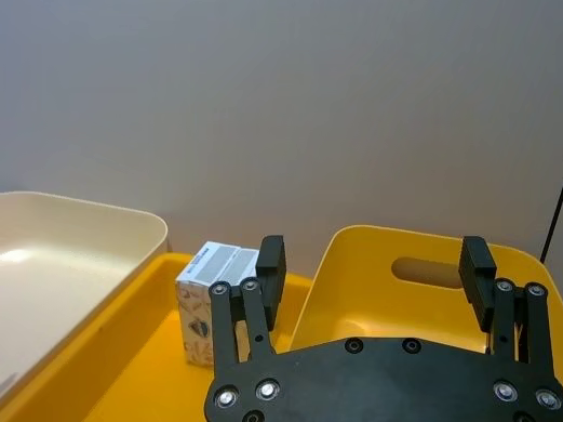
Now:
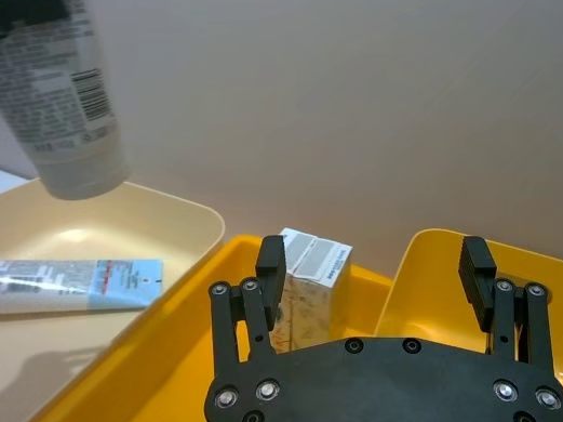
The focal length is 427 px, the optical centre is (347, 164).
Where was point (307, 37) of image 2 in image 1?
[212, 48]
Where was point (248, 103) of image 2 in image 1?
[159, 118]
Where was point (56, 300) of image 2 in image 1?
out of view
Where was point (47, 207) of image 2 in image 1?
out of view
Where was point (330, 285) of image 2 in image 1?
hidden
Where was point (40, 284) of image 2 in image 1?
out of view
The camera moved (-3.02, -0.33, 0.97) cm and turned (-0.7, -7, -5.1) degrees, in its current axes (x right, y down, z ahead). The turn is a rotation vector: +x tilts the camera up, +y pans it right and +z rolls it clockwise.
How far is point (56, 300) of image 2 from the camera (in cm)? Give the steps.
Same point in image 1: out of view, so can't triangulate
Depth by eye ≈ 40.4 cm
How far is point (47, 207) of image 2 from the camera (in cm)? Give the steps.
Same point in image 1: out of view, so can't triangulate
Depth by eye ≈ 50.0 cm
